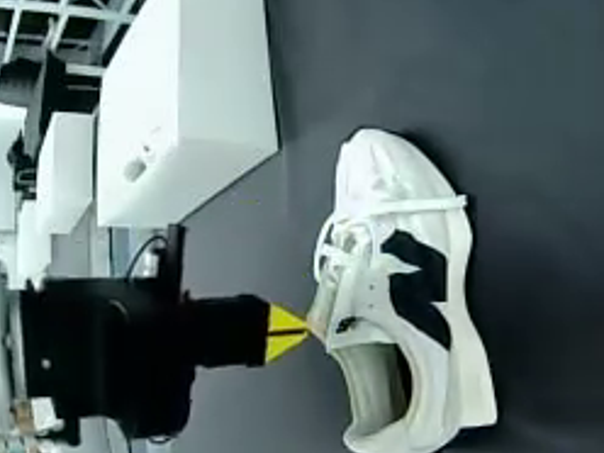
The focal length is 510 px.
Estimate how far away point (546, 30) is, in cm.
34.6
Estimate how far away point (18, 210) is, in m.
3.70
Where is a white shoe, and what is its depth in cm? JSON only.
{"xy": [390, 259], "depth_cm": 39.3}
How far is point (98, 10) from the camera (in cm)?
337.2
